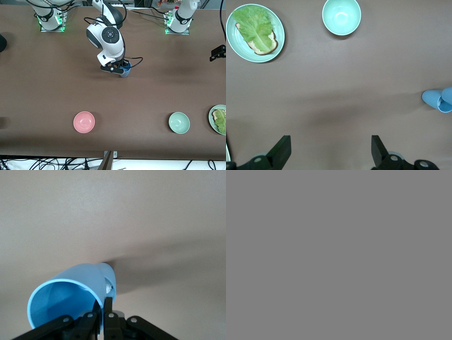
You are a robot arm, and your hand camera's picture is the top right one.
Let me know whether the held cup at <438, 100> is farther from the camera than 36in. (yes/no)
no

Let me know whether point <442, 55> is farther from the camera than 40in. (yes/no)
no

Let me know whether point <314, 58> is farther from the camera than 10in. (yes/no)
yes

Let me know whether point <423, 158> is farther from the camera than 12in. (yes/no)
yes

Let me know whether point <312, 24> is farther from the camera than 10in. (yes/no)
yes

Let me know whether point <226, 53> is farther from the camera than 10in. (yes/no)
yes

